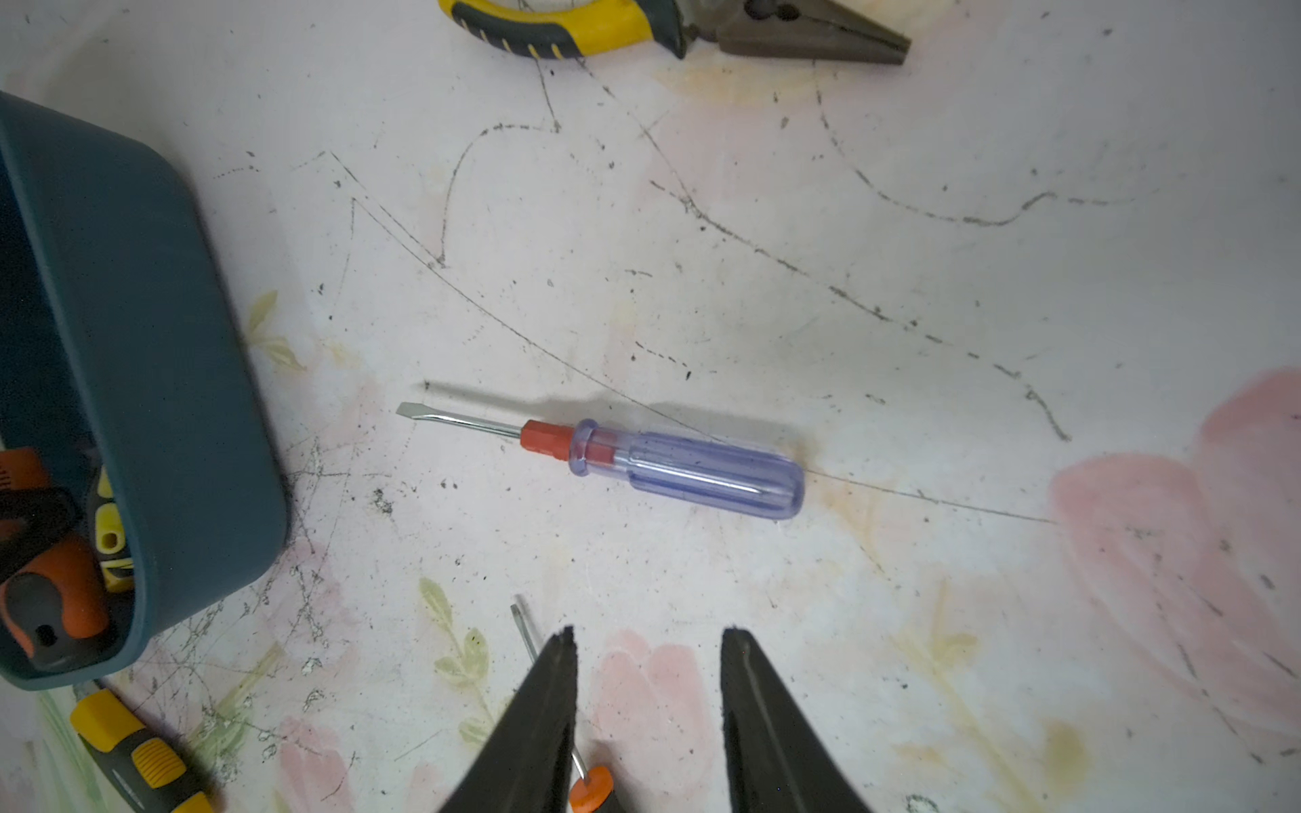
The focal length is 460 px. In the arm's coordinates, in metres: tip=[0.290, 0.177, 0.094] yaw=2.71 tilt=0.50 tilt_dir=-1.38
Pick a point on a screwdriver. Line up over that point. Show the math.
Screwdriver: pixel (734, 478)
Where the gripper would land: (712, 528)
Offset right in the image ≈ 0.011 m
Offset up in the image ≈ 0.022 m
Image right, in the arm's axes = (cos(yaw), sin(yaw)) = (cos(2.71), sin(2.71)) = (-0.908, 0.418)
Image up, in the arm's axes = (-sin(yaw), cos(yaw)) = (-0.418, -0.908)
Move = offset right * image right + offset up * image up = 0.011 * (-0.908, 0.418) + 0.022 * (-0.418, -0.908) = (-0.019, -0.015) m
Goal = tip + move = (0.290, 0.177) + (-0.019, -0.015) = (0.271, 0.162) m
Length of the move = sqrt((-0.019)^2 + (-0.015)^2) = 0.024 m
Lined up before moving (within 0.02 m)? 0.024 >= 0.02, so no
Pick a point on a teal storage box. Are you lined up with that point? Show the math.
Teal storage box: pixel (124, 374)
Where the gripper would land: (712, 528)
Offset right in the image ≈ -0.228 m
Offset up in the image ≈ 0.052 m
Image right, in the arm's axes = (cos(yaw), sin(yaw)) = (cos(2.71), sin(2.71)) = (-0.908, 0.418)
Image up, in the arm's axes = (-sin(yaw), cos(yaw)) = (-0.418, -0.908)
Move = offset right * image right + offset up * image up = -0.228 * (-0.908, 0.418) + 0.052 * (-0.418, -0.908) = (0.185, -0.143) m
Goal = tip + move = (0.290, 0.177) + (0.185, -0.143) = (0.475, 0.034) m
Length of the move = sqrt(0.185^2 + (-0.143)^2) = 0.234 m
Lined up (within 0.02 m)? 0.234 >= 0.02, so no
